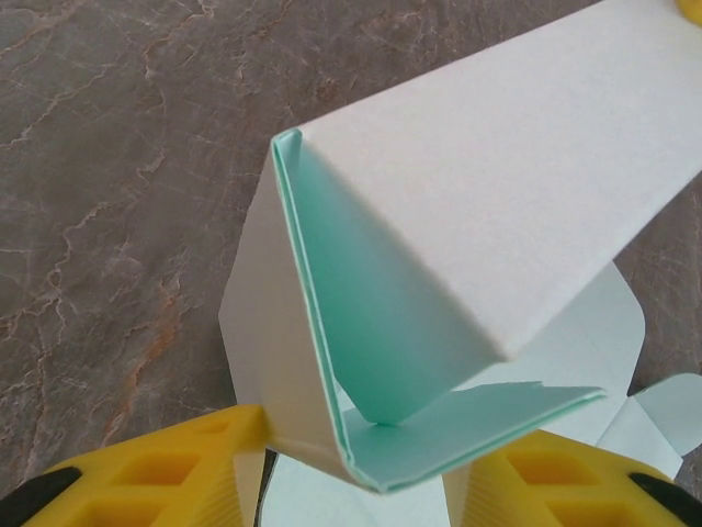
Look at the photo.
Q: Distance, please: fingertips to the paper box located at 494,165. (Unit: mm) Just the number.
A: 62
